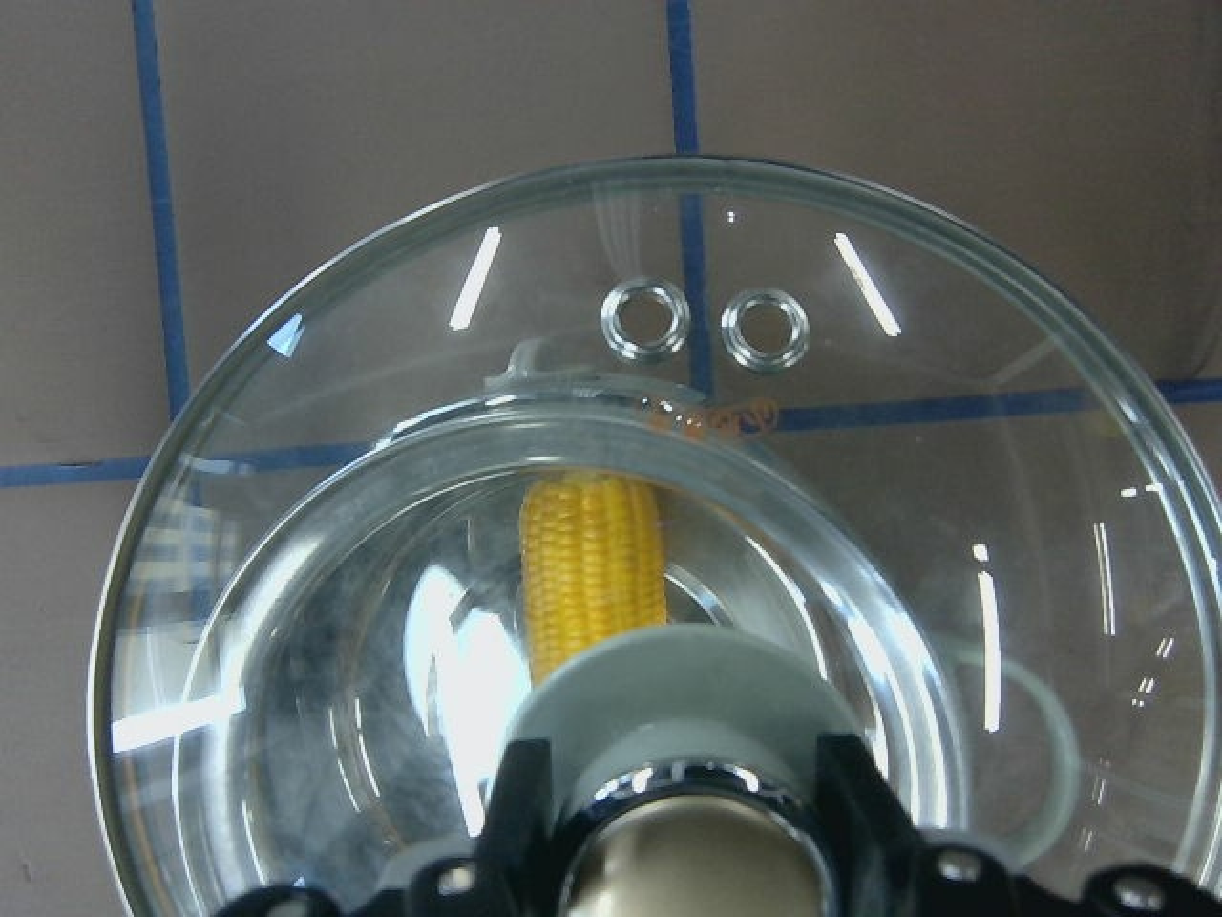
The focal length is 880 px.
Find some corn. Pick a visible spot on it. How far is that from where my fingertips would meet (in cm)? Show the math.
Where the fingertips would meet: at (682, 784), depth: about 16.0 cm
Corn: at (594, 554), depth: about 29.2 cm
Ahead = object depth - fingertip depth = 29.2 - 16.0 = 13.2 cm
Right of the fingertips: about -2.0 cm
Down from the fingertips: about -2.6 cm
Straight-line distance = sqrt(ahead^2 + right^2 + down^2) = sqrt(13.2^2 + (-2.0)^2 + (-2.6)^2) = 13.6 cm
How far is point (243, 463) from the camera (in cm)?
18.8
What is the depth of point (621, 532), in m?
0.298
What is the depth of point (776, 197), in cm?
18.6
